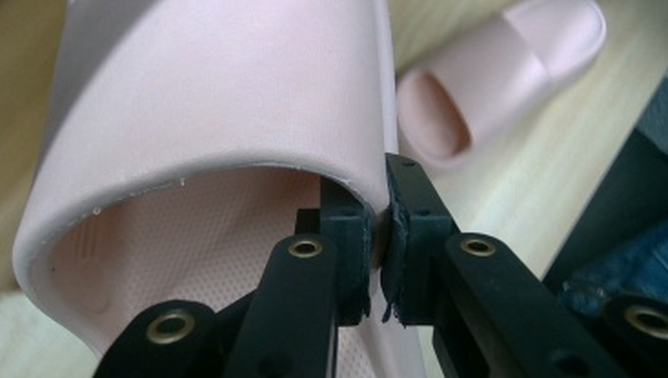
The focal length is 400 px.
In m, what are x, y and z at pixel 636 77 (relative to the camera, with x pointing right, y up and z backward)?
(0.316, 0.117, -0.406)

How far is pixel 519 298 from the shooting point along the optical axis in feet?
0.204

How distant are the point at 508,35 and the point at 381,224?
0.967 ft

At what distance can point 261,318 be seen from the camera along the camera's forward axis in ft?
0.197

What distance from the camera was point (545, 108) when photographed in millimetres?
393

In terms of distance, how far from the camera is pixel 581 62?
37.7 centimetres

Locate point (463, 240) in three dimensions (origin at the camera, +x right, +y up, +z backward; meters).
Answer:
(0.026, -0.011, -0.079)

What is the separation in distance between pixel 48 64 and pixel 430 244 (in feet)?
1.374

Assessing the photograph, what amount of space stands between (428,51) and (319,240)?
1.184 ft

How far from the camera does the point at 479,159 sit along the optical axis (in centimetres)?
37.9

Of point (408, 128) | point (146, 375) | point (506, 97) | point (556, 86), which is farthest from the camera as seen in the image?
point (556, 86)

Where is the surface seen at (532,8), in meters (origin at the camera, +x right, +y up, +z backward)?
(0.192, 0.175, -0.380)

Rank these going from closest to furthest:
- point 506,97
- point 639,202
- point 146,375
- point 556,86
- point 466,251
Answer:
point 146,375 → point 466,251 → point 506,97 → point 556,86 → point 639,202

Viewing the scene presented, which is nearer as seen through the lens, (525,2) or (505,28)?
(505,28)

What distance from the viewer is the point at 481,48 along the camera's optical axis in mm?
330

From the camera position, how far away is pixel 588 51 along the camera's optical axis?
14.86 inches

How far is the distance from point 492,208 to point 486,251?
1.047 feet

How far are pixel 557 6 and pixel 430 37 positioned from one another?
122mm

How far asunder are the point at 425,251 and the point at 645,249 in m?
0.455

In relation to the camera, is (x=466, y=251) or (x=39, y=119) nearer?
(x=466, y=251)

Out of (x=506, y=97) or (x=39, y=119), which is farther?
(x=39, y=119)

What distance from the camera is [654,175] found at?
0.445 m

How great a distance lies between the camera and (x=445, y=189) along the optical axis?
372 mm
